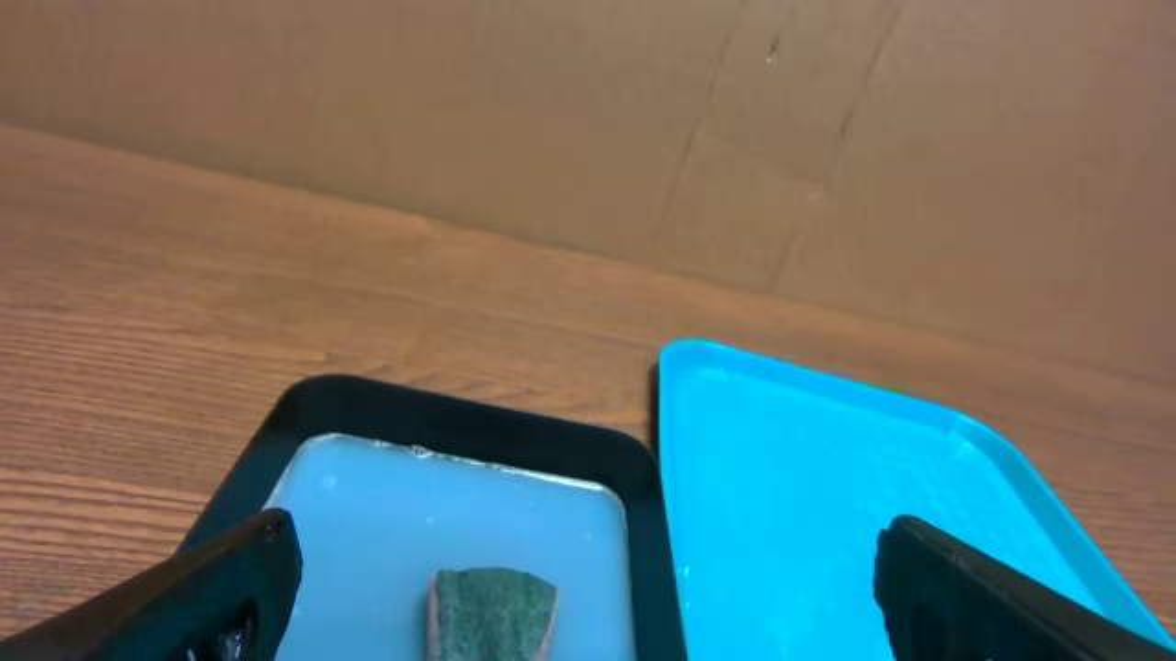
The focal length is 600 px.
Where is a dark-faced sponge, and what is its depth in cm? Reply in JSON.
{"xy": [491, 604], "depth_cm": 23.3}
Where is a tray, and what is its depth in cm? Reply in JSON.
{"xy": [805, 456], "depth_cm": 41.5}
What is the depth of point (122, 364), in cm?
32.1
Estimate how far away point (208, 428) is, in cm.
30.1
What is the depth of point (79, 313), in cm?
34.7
